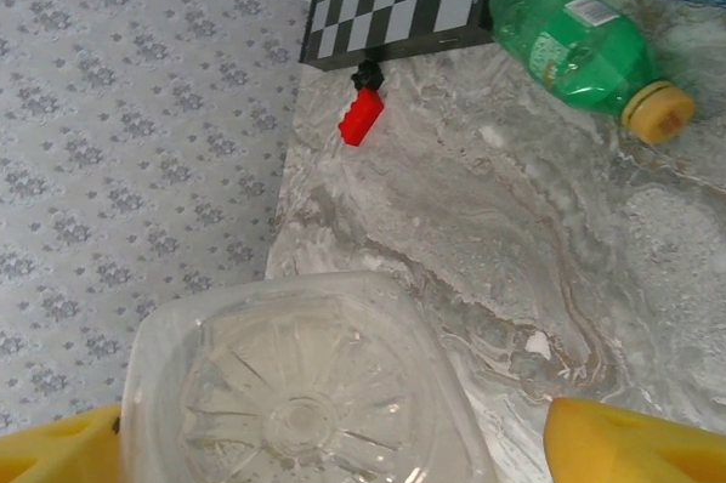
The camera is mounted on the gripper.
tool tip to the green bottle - 28.2 centimeters
